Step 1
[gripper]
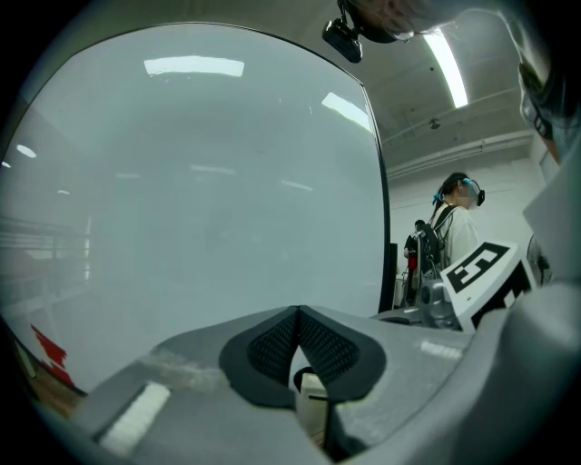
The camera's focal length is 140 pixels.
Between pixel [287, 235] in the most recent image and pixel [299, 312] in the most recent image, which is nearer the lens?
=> Pixel [299, 312] in the most recent image, it seems.
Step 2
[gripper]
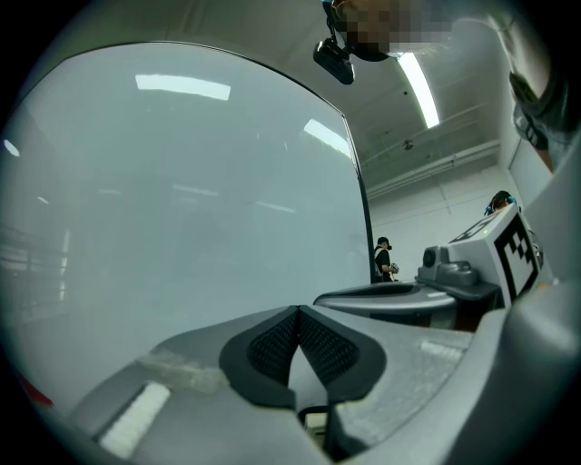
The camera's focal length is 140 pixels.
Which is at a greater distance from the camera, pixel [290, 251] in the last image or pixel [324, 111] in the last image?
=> Pixel [324, 111] in the last image is the farther one.
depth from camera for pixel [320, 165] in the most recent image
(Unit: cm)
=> It's roughly 29.7 centimetres from the lens.
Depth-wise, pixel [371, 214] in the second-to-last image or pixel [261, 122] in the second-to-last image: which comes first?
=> Pixel [261, 122] in the second-to-last image is closer to the camera.
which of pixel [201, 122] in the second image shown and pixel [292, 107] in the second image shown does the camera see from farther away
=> Pixel [292, 107] in the second image shown is the farther one.
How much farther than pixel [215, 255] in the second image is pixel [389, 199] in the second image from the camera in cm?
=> By about 256.8 centimetres.
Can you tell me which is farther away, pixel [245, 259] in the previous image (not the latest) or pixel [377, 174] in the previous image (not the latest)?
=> My answer is pixel [377, 174] in the previous image (not the latest).
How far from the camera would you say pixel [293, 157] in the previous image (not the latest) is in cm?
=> About 18.8 centimetres.
